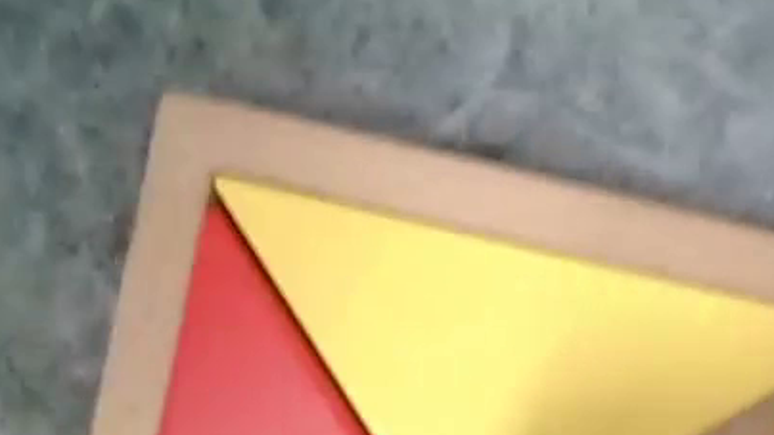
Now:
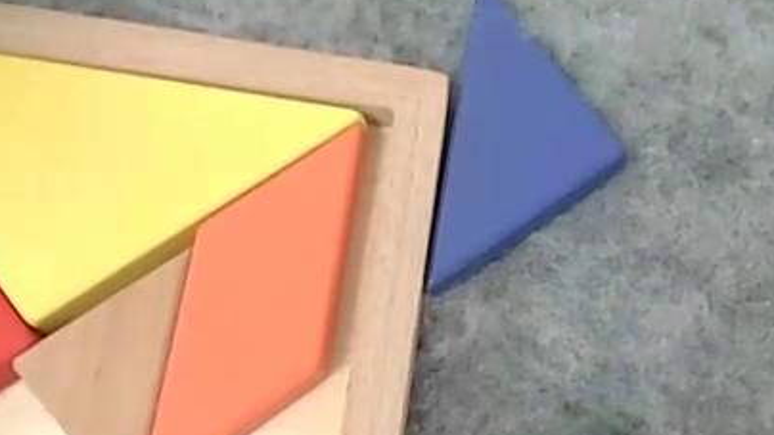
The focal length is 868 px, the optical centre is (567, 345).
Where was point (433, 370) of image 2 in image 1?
out of view
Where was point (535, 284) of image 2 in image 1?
out of view
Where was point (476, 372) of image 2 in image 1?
out of view
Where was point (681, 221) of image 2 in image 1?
out of view
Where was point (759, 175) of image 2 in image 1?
out of view
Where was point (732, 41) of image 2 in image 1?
out of view
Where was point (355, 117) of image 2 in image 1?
out of view
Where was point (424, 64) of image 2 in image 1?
out of view
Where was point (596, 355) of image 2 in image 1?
out of view
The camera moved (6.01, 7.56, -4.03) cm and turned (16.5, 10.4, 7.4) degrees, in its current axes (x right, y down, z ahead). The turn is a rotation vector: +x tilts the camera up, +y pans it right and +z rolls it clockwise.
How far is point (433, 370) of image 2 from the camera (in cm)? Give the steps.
Same point in image 1: out of view, so can't triangulate
Estimated depth ≈ 16.6 cm
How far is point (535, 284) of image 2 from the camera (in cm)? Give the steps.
Same point in image 1: out of view, so can't triangulate
Estimated depth ≈ 17.3 cm
